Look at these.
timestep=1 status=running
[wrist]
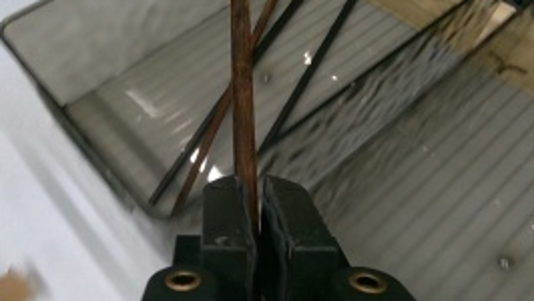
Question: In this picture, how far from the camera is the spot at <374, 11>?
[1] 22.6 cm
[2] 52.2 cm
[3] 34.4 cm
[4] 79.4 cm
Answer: [3] 34.4 cm

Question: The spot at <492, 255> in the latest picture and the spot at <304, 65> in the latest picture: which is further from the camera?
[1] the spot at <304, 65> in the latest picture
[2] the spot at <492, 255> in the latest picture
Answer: [1] the spot at <304, 65> in the latest picture

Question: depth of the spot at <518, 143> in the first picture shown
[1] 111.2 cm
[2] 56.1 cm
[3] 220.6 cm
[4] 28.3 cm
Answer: [4] 28.3 cm

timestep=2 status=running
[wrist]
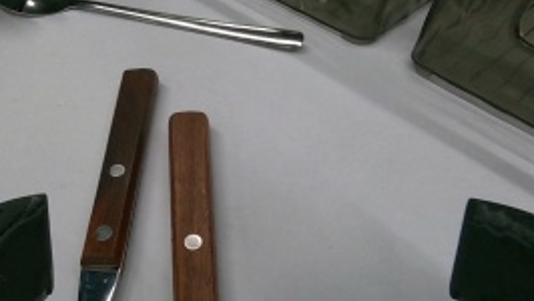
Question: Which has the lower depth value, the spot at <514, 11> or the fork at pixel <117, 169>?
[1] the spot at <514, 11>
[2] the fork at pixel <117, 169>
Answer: [2] the fork at pixel <117, 169>

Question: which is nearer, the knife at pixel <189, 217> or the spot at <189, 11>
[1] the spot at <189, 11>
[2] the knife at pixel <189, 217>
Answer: [2] the knife at pixel <189, 217>

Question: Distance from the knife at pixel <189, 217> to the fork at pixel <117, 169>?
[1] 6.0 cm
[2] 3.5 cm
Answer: [2] 3.5 cm

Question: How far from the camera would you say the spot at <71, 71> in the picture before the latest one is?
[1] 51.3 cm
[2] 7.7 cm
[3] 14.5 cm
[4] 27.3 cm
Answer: [4] 27.3 cm

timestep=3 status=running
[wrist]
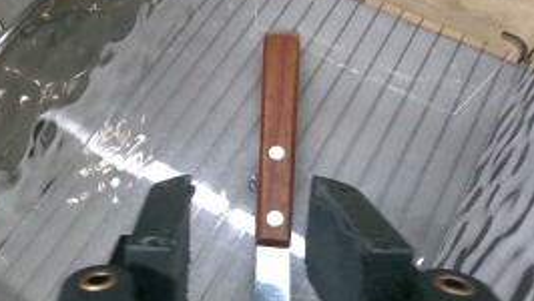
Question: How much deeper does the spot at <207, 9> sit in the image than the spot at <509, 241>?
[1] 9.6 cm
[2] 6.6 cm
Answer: [1] 9.6 cm

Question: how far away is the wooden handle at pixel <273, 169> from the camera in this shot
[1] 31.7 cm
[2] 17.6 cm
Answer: [2] 17.6 cm

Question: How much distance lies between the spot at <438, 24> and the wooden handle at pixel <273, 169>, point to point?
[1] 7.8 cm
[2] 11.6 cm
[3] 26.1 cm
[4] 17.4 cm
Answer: [2] 11.6 cm

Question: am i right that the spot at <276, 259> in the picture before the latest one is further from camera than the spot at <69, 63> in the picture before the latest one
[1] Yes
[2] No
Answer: [2] No

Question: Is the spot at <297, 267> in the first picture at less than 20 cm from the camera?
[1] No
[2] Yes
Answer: [2] Yes

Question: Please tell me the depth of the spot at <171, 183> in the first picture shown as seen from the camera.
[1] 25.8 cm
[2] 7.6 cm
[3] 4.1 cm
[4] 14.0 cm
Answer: [1] 25.8 cm

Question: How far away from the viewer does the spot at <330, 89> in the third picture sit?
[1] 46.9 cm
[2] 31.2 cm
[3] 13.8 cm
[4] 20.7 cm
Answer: [4] 20.7 cm

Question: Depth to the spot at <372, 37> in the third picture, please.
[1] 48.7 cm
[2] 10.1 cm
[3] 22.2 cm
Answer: [3] 22.2 cm

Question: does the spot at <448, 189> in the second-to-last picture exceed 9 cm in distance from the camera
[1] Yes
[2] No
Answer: [1] Yes

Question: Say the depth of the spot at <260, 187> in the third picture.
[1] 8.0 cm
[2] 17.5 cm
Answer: [2] 17.5 cm

